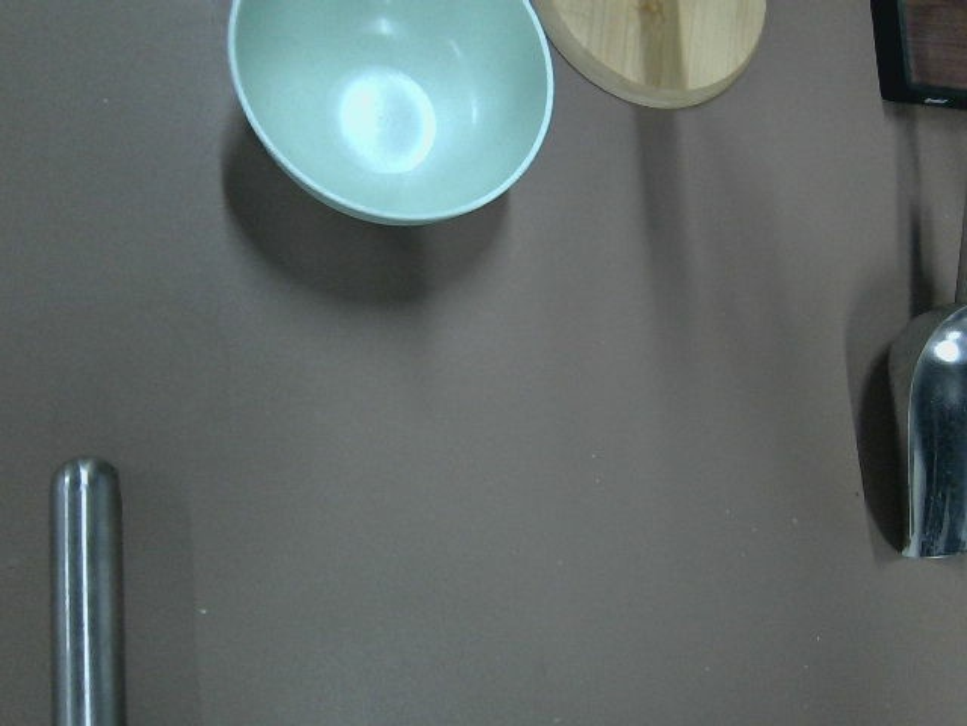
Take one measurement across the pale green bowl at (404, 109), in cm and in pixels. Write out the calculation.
Real size ≈ 12.6 cm
Opposite edges: (245, 111), (550, 111)
Size in pixels = 550 - 245 = 305 px
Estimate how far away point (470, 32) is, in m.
0.323
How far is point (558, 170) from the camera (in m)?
0.363
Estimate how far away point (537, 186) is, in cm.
35.8
